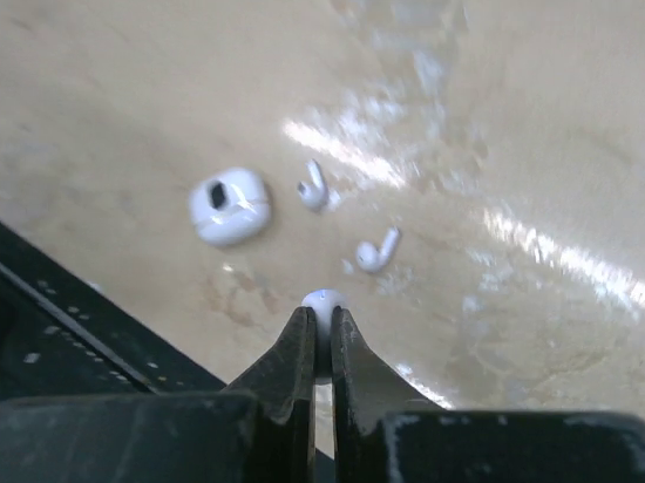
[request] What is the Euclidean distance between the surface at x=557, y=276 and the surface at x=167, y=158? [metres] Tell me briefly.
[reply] Straight-line distance, the surface at x=557, y=276 to the surface at x=167, y=158: 0.274 m.
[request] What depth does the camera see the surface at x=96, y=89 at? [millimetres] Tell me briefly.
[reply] Looking through the camera, the surface at x=96, y=89 is about 380 mm away.
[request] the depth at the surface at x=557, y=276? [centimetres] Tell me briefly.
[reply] Measured from the camera, the surface at x=557, y=276 is 24.7 cm away.
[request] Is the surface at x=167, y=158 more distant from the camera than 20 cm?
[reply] yep
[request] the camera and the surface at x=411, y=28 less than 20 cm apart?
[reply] nope
